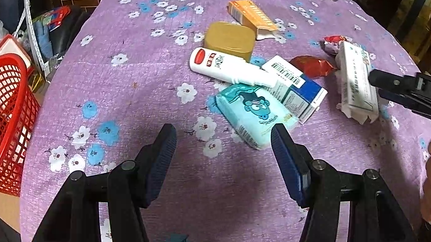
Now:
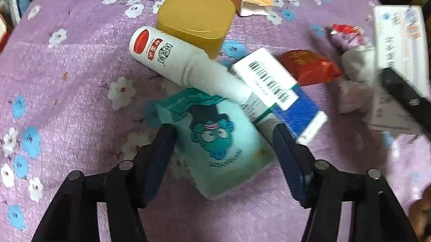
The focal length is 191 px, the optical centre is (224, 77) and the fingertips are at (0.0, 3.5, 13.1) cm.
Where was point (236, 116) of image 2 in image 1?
[269, 97]
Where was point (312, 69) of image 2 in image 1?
[312, 65]
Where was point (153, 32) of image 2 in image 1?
[207, 50]
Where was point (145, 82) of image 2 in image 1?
[202, 85]
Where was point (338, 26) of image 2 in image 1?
[329, 38]
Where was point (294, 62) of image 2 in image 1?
[299, 62]
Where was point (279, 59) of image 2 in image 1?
[289, 62]
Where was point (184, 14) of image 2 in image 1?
[224, 38]
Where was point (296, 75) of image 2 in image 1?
[302, 70]
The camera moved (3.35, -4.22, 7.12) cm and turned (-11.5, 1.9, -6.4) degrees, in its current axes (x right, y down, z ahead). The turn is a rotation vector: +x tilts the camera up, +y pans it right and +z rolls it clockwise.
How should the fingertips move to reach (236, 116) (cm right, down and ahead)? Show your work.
Match in image 1: (269, 97)
Lens distortion: small
With the camera's turn undone = (269, 97) rotated by (11.5, -1.9, 6.4) degrees = (262, 63)
Parallax in y = 63 - 116 = -53 px
Pixels from centre = 63 - 77 = -14 px
Depth = (focal length × move down - pixels from centre × move ahead) / parallax = (191 × (-4.22) - (-14) × 7.12) / (-53) = (-806.02 - (-99.68)) / (-53) = -706.34 / (-53) = 13.3 cm
Right of the camera = (x - centre x) × depth / focal length = (236 - 224) × 13.3 / 191 = 0.8 cm
Down from the camera = (y - centre y) × depth / focal length = (116 - 77) × 13.3 / 191 = 2.7 cm
From the fingertips = (right, down, depth) - fingertips = (0.8, 2.7, 13.3) - (0.0, 3.5, 13.1) = (0.8, -0.8, 0.2) cm
Between the fingers? yes
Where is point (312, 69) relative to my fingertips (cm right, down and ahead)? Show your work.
Match in image 1: (312, 65)
Lens distortion: small
With the camera's turn undone = (312, 65) rotated by (11.5, -1.9, 6.4) degrees = (310, 36)
Parallax in y = 36 - 69 = -33 px
Pixels from centre = 36 - 77 = -41 px
Depth = (focal length × move down - pixels from centre × move ahead) / parallax = (191 × (-4.22) - (-41) × 7.12) / (-33) = (-806.02 - (-291.92)) / (-33) = -514.1 / (-33) = 15.6 cm
Right of the camera ≈ 7.8 cm
Down from the camera ≈ -0.8 cm
From the fingertips = (right, down, depth) - fingertips = (7.8, -0.8, 15.6) - (0.0, 3.5, 13.1) = (7.8, -4.3, 2.5) cm
Between the fingers? no
